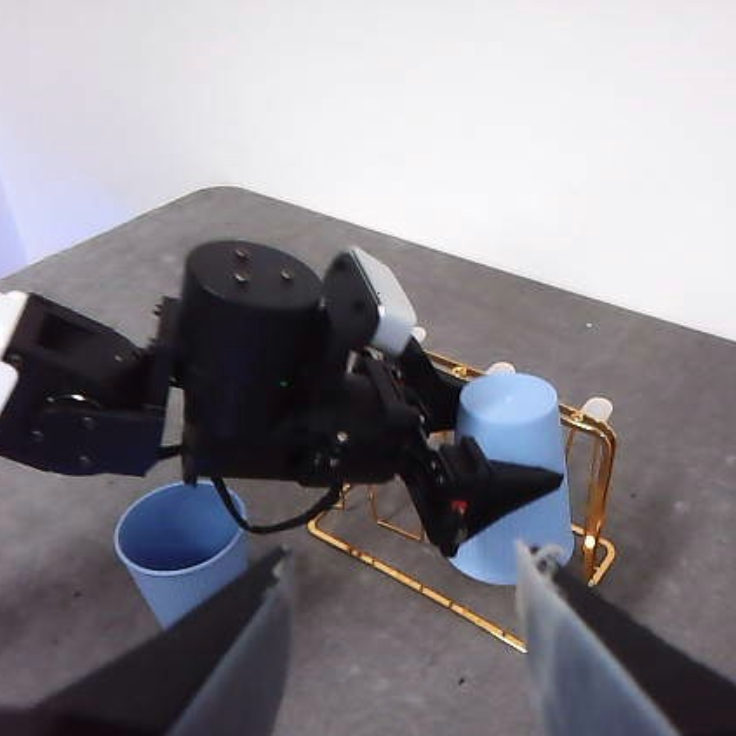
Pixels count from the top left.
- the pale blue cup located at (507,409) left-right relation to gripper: right
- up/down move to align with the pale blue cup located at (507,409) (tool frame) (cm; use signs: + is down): 7.5
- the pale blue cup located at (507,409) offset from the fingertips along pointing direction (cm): 27.1
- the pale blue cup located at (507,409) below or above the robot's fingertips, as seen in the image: above
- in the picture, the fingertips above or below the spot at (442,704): above
